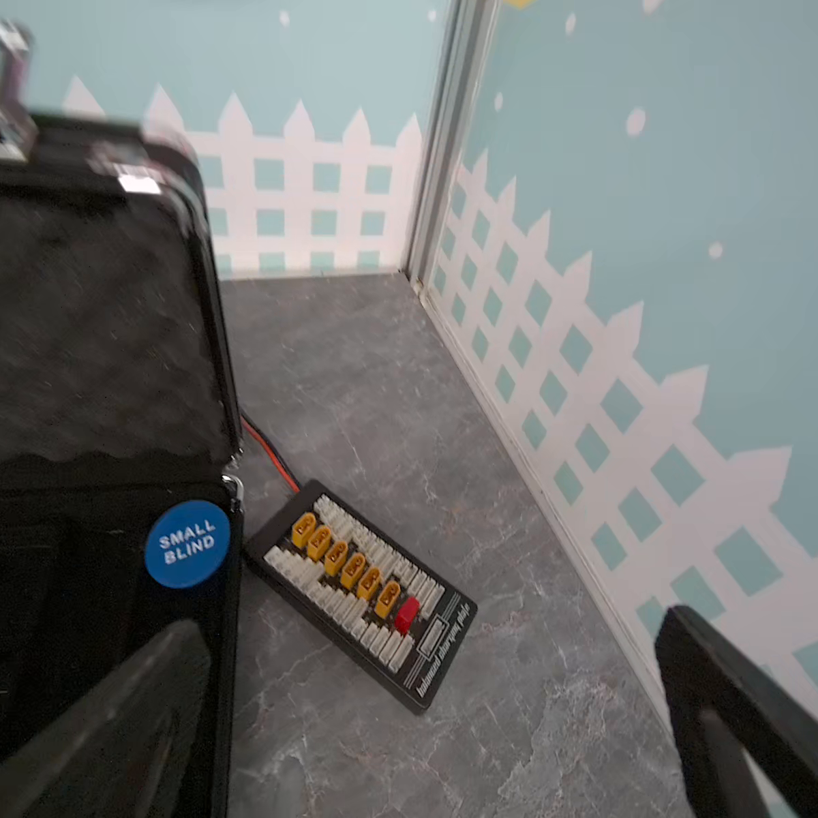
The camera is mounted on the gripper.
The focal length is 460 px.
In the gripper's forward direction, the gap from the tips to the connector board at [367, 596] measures 16.4 centimeters.
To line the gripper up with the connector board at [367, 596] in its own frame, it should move 4.0 centimeters to the left and 17.0 centimeters down.
